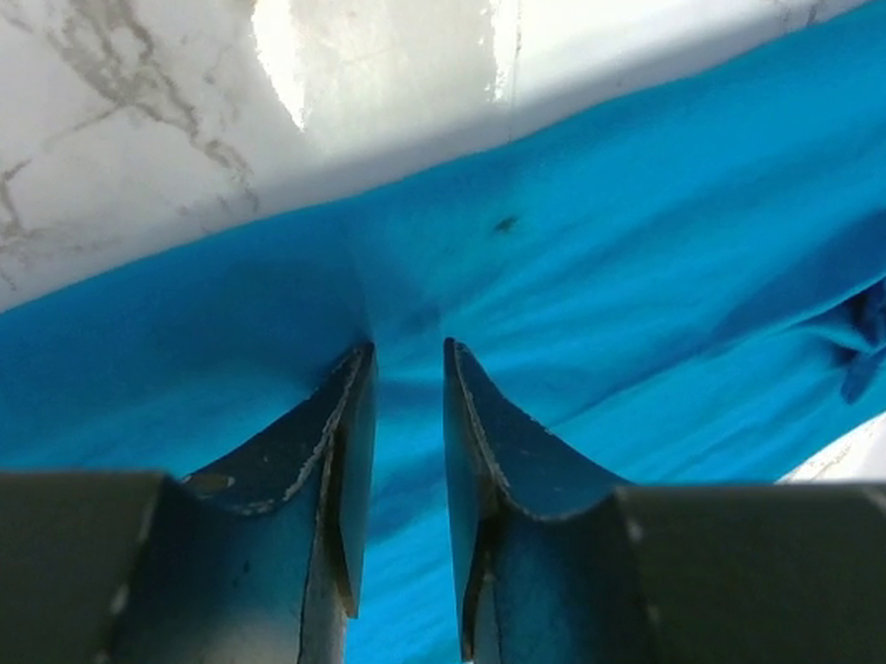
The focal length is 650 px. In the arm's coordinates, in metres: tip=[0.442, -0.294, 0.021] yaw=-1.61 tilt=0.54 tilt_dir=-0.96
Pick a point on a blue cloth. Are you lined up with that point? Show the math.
Blue cloth: at (686, 273)
Where the gripper would land: (396, 346)
Error right in the picture ≈ 0.086 m
Error up in the picture ≈ 0.000 m
Picture right, in the arm's axes = (cos(yaw), sin(yaw)) = (cos(-1.61), sin(-1.61)) = (-0.039, -0.999)
Picture up, in the arm's axes = (-sin(yaw), cos(yaw)) = (0.999, -0.039)
Move = error right × picture right + error up × picture up = 0.086 × (-0.039, -0.999) + 0.000 × (0.999, -0.039) = (-0.003, -0.086) m
New position = tip + move = (0.442, -0.294) + (-0.003, -0.086) = (0.439, -0.380) m
Distance to move = √((-0.003)² + (-0.086)²) = 0.086 m
Lined up (within 0.02 m)? 0.086 ≥ 0.02, so no
